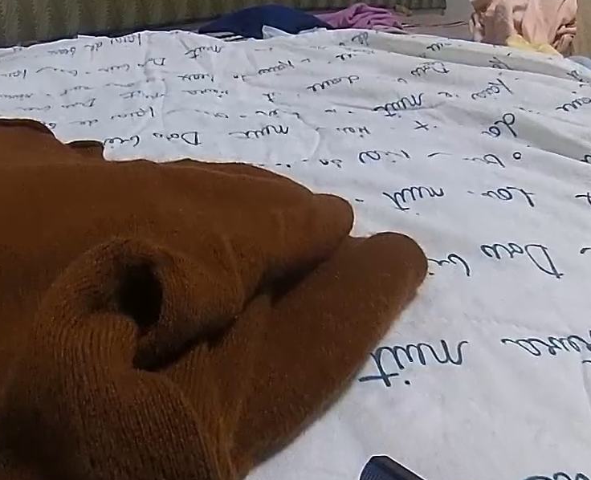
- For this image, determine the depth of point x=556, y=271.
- 261 mm
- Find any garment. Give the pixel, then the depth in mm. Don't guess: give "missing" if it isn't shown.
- x=12, y=280, 172 mm
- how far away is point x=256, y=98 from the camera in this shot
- 534 mm
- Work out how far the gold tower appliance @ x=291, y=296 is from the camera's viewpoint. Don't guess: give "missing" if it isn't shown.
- missing
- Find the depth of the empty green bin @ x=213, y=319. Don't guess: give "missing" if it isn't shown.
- missing
